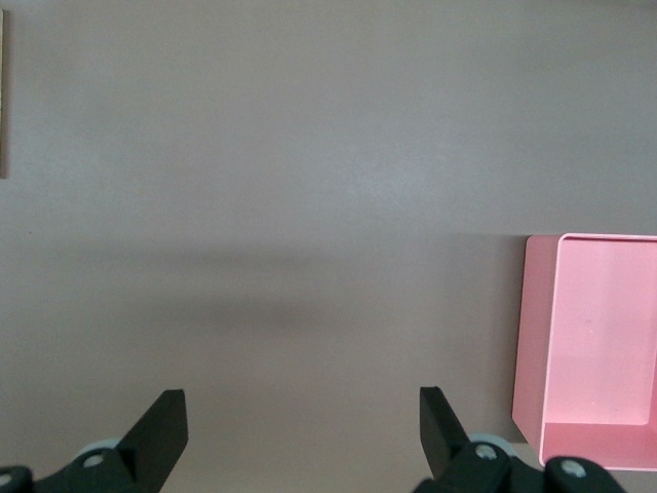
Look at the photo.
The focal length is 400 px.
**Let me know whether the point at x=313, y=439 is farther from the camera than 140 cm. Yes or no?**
No

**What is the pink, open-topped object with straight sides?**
A plastic bin

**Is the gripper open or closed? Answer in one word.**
Open

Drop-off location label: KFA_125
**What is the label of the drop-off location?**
KFA_125

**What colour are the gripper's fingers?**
Black

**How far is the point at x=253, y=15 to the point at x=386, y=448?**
Looks like 69.1 cm.

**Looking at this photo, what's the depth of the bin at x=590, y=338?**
About 62.1 cm.

